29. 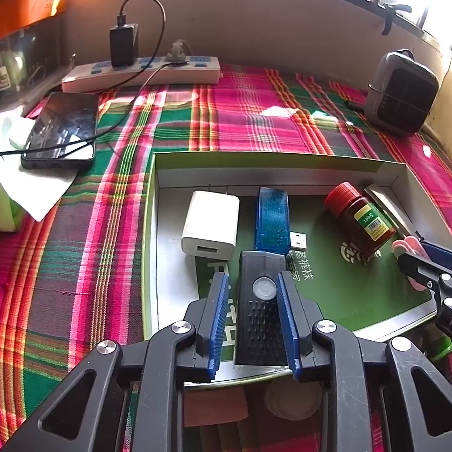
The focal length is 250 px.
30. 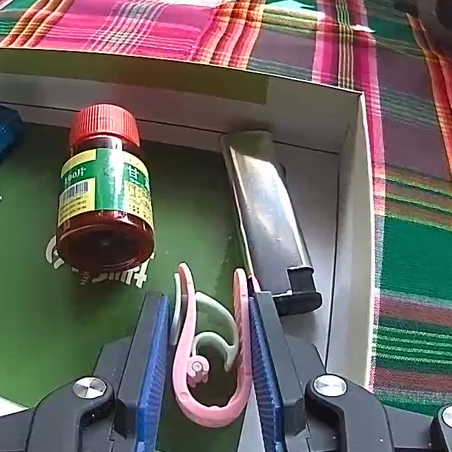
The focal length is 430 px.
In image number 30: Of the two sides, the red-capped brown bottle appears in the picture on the left.
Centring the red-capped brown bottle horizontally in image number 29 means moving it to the left.
